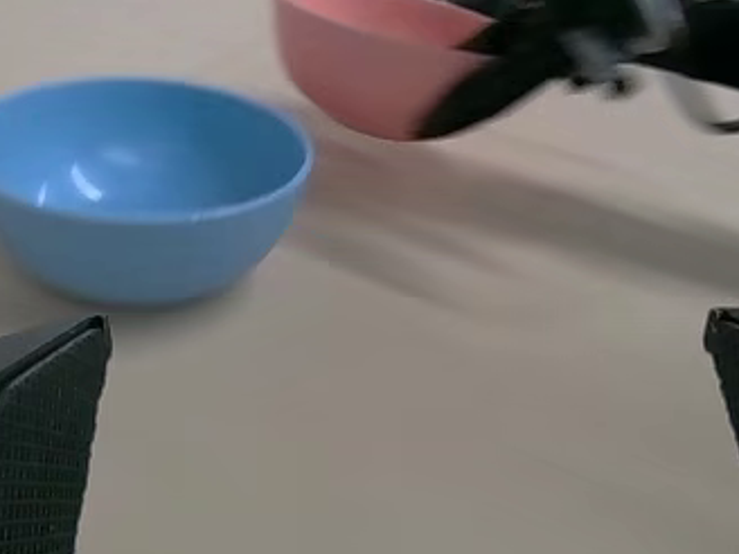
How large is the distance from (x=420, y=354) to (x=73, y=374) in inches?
10.33

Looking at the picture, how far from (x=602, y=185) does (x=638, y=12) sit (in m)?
0.139

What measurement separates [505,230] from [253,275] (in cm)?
13.7

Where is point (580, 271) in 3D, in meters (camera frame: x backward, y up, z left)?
(-0.421, 0.003, -0.098)

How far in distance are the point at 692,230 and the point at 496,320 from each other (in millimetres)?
162

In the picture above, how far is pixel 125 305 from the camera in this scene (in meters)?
0.336

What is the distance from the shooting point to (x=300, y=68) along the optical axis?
1.543 ft

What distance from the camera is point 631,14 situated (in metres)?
0.391

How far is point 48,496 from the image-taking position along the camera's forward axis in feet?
0.265

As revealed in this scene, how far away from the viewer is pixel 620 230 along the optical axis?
46.4cm

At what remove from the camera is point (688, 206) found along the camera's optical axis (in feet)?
1.659

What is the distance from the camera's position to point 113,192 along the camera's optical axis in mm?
401

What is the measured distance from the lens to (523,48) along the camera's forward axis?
41.2 centimetres

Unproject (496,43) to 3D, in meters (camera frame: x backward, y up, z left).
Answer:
(-0.436, 0.114, -0.062)

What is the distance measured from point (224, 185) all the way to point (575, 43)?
6.69 inches

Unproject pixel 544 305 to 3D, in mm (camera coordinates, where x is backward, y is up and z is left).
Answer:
(-391, -12, -76)

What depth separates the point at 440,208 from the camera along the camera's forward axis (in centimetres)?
45.6
